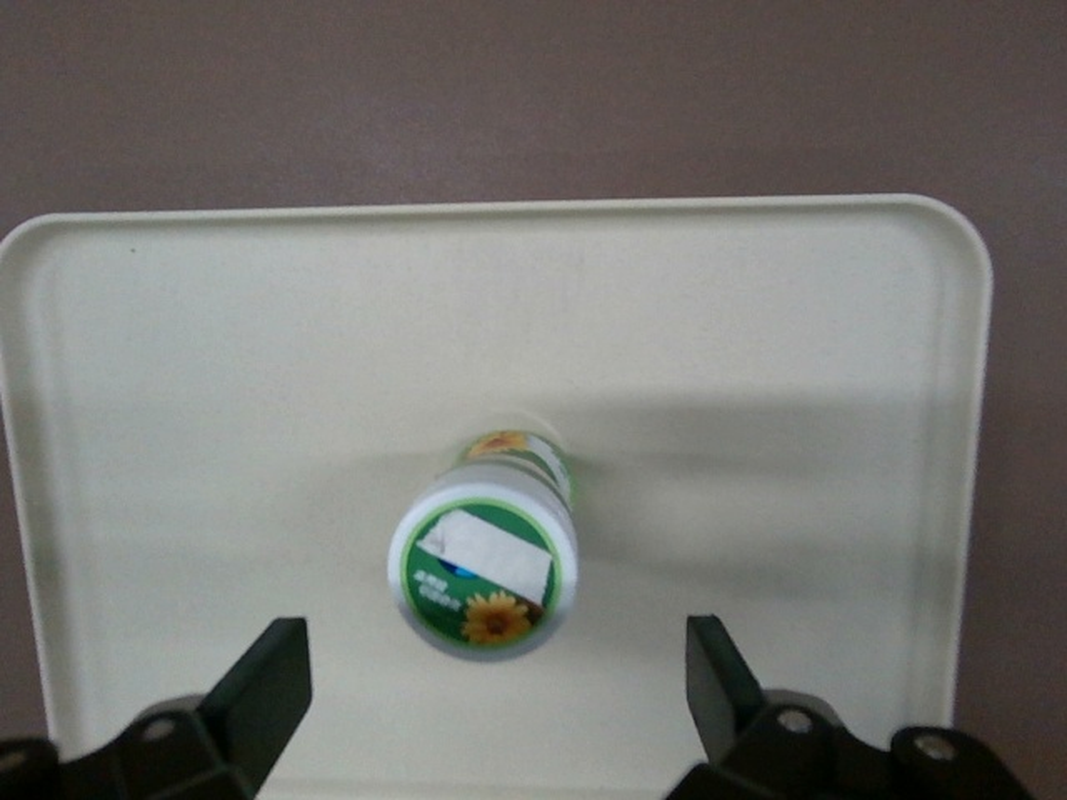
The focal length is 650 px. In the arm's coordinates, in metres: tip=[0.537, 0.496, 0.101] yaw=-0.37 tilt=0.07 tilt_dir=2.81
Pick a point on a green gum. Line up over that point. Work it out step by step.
Green gum: at (485, 562)
Where the gripper would land: (508, 593)
Error right in the picture ≈ -0.006 m
Error up in the picture ≈ 0.010 m
Picture right, in the arm's axes = (cos(yaw), sin(yaw)) = (cos(-0.37), sin(-0.37)) = (0.932, -0.362)
Picture up, in the arm's axes = (-sin(yaw), cos(yaw)) = (0.362, 0.932)
Move = error right · picture right + error up · picture up = -0.006 · (0.932, -0.362) + 0.010 · (0.362, 0.932) = (-0.002, 0.011) m
Goal = tip + move = (0.537, 0.496) + (-0.002, 0.011) = (0.535, 0.507) m
Length of the move = √((-0.002)² + 0.011²) = 0.011 m
Lined up before moving (within 0.02 m)? 0.011 < 0.02, so yes
